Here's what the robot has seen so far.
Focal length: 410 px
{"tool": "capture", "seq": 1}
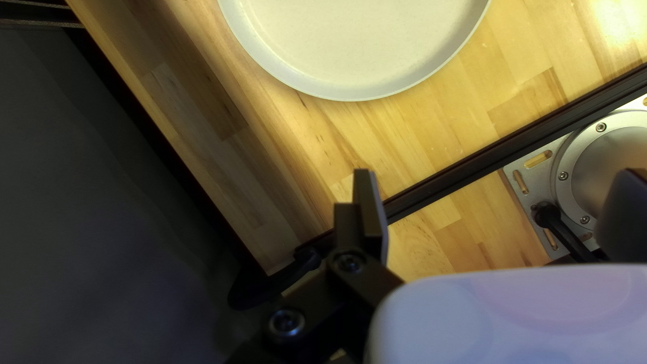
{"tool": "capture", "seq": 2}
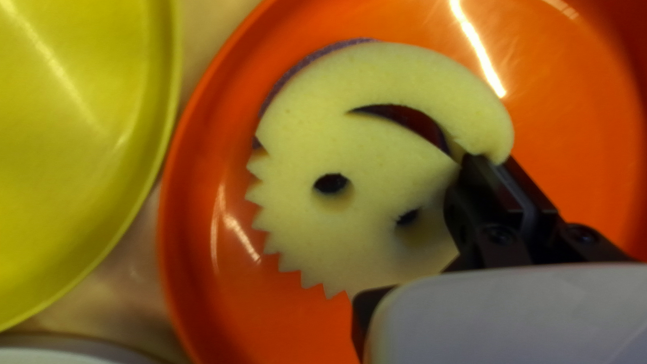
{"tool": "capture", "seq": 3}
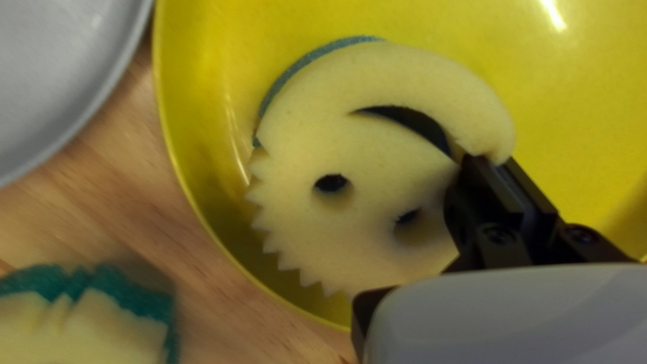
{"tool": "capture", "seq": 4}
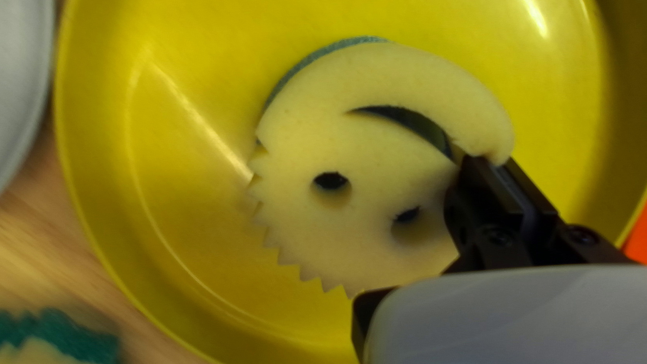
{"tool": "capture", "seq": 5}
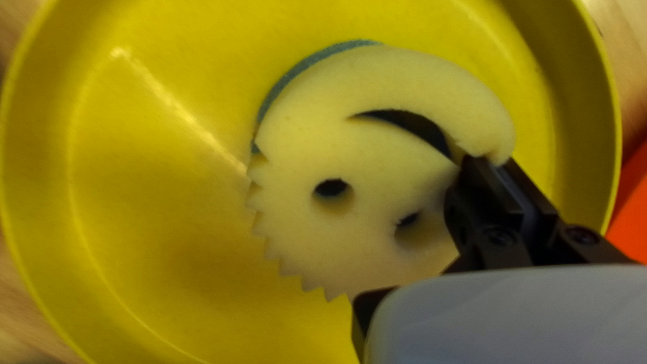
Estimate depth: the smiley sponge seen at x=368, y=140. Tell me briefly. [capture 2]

Around 14.5 centimeters.

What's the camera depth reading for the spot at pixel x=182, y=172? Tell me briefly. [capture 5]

Roughly 17.6 centimeters from the viewpoint.

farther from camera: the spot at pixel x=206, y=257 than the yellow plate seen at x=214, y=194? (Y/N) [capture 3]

Y

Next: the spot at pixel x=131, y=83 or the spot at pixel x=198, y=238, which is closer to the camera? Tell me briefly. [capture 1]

Should be the spot at pixel x=131, y=83.

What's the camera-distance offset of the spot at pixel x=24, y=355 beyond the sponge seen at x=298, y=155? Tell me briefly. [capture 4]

Around 3.0 centimeters deeper.

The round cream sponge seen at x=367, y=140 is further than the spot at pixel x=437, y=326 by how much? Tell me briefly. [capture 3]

Roughly 7.1 centimeters.

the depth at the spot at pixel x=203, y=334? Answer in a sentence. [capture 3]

It's 21.4 centimeters away.

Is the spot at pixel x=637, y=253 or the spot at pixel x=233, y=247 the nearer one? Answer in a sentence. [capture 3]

The spot at pixel x=233, y=247 is the nearer one.

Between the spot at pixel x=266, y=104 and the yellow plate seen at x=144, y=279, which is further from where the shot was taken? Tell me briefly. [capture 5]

Looks like the yellow plate seen at x=144, y=279.

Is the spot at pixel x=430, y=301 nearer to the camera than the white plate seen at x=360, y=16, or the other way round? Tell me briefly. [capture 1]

The spot at pixel x=430, y=301, by the look of it.

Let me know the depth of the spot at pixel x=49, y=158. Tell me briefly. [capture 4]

17.5 centimeters.

